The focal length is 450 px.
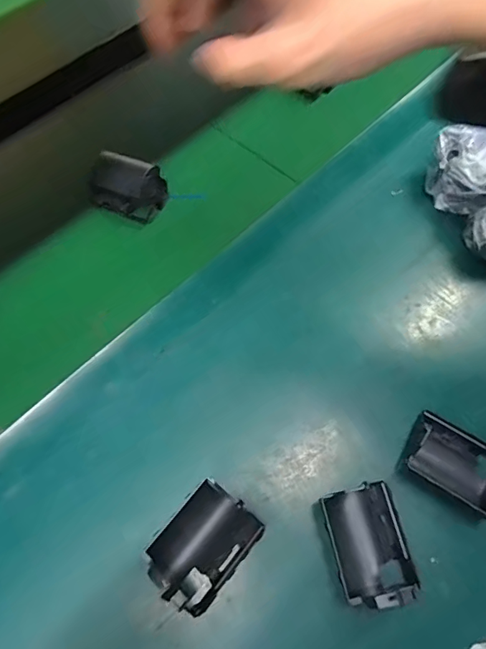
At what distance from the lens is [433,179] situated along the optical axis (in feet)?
1.425

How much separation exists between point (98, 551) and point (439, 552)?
238 mm

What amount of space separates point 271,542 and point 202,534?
2.03 inches

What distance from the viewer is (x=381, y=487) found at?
0.321 metres

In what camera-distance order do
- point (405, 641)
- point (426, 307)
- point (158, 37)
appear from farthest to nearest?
point (426, 307)
point (405, 641)
point (158, 37)

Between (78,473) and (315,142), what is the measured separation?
380 mm

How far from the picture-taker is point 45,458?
0.340 metres

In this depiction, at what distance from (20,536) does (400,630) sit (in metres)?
0.271

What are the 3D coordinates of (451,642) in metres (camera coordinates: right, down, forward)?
(0.136, 0.207, 0.290)

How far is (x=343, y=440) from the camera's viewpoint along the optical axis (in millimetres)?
342

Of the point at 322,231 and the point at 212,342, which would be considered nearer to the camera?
the point at 212,342

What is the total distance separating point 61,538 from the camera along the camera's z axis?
1.045 feet

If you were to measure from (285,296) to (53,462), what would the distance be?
232 millimetres

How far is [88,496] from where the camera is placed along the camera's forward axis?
0.328 meters

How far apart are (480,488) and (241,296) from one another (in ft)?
0.771

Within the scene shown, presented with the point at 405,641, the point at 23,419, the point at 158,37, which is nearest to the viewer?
the point at 158,37

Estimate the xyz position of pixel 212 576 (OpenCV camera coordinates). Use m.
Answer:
(-0.021, 0.171, 0.302)

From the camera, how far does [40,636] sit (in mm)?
299

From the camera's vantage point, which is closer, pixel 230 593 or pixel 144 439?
pixel 230 593

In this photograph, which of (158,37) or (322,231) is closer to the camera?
(158,37)

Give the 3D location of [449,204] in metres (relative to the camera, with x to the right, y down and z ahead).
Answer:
(0.195, -0.113, 0.419)

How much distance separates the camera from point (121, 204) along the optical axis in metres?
0.432

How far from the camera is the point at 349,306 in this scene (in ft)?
1.309
